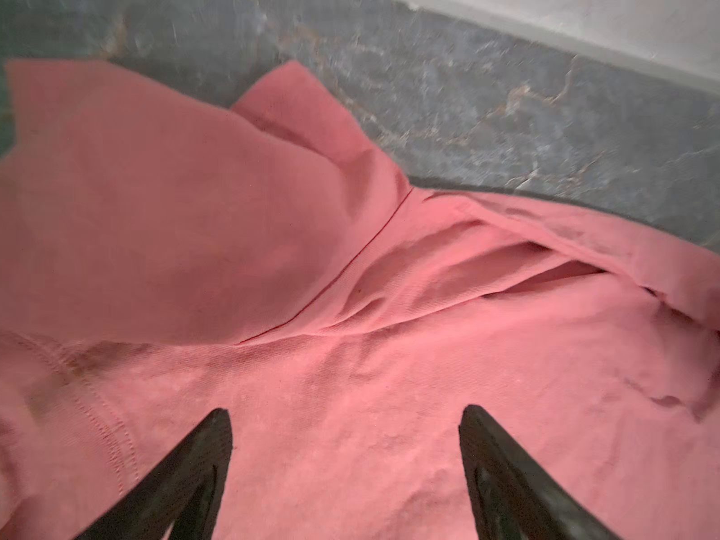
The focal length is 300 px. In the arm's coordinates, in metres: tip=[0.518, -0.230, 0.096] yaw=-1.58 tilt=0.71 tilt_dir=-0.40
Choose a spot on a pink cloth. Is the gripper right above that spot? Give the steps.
Pink cloth: at (246, 310)
Spot straight below the gripper: (301, 385)
Gap right in the image ≈ -0.030 m
Gap up in the image ≈ 0.038 m
Image right, in the arm's axes = (cos(yaw), sin(yaw)) = (cos(-1.58), sin(-1.58)) = (-0.009, -1.000)
Image up, in the arm's axes = (-sin(yaw), cos(yaw)) = (1.000, -0.009)
Move = gap right × image right + gap up × image up = -0.030 × (-0.009, -1.000) + 0.038 × (1.000, -0.009) = (0.038, 0.030) m
New position = tip + move = (0.518, -0.230) + (0.038, 0.030) = (0.556, -0.200) m
Distance to move = √(0.038² + 0.030²) = 0.048 m
Lined up (within 0.02 m)? 0.048 ≥ 0.02, so no
